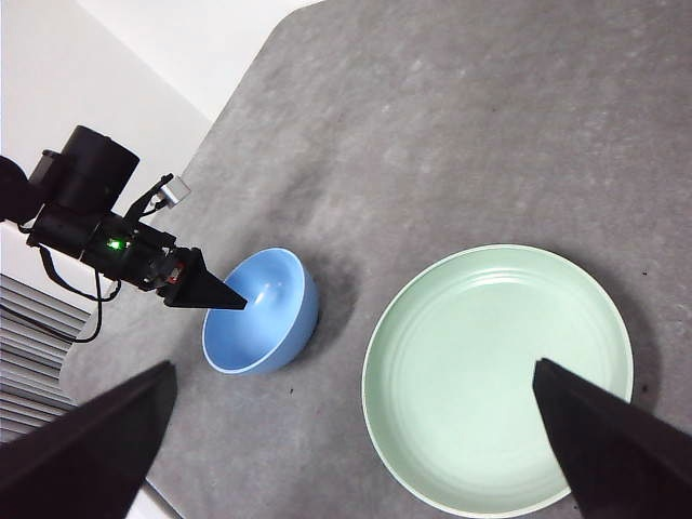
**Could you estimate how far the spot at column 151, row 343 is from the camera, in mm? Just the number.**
656

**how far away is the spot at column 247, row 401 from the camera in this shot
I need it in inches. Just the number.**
19.8

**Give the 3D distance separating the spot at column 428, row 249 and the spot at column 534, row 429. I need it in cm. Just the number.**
19.0

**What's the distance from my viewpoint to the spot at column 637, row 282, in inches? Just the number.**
13.6

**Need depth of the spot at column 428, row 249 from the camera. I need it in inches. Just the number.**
18.4

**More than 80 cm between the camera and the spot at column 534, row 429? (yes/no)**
No

